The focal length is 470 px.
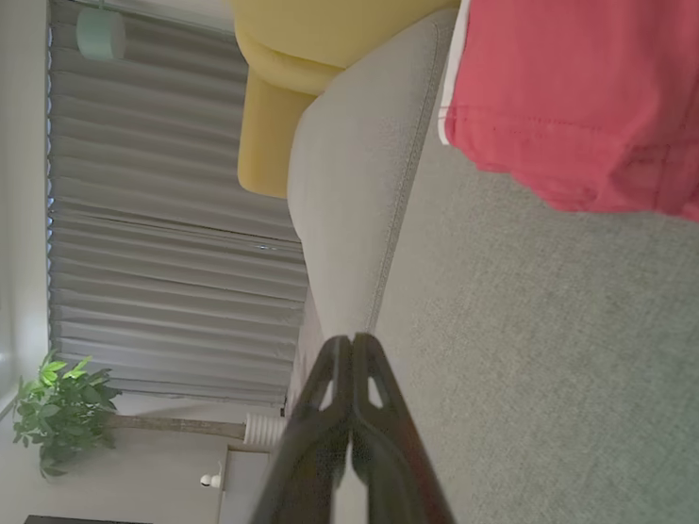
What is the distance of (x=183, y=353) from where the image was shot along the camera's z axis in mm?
3984

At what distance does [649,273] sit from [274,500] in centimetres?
13.4

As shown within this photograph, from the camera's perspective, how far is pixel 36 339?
3.777m

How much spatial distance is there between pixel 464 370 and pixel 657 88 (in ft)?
0.519

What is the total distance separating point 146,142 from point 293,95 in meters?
1.466

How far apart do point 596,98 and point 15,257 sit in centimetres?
439.3

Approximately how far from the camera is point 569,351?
6.56 inches

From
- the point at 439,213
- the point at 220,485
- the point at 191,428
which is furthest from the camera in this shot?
the point at 191,428

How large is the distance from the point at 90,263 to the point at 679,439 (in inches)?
165.43

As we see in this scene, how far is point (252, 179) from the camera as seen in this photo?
2.906m

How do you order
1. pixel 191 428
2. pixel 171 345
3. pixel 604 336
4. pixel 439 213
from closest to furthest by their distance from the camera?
pixel 604 336, pixel 439 213, pixel 191 428, pixel 171 345

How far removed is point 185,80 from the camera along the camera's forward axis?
3498 mm

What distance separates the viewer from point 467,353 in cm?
23.3

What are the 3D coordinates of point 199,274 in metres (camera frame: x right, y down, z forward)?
(-1.240, 0.110, 3.843)

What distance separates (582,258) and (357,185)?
0.531 m

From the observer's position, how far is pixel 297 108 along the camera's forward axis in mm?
2755

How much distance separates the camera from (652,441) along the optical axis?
129 millimetres

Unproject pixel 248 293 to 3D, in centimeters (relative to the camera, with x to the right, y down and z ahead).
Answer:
(-85.6, 27.2, 393.0)

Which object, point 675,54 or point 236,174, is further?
point 236,174

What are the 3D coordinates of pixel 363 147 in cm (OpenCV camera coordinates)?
(2.0, -16.4, 69.2)

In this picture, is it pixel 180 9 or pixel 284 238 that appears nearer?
pixel 180 9

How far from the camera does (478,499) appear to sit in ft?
0.650
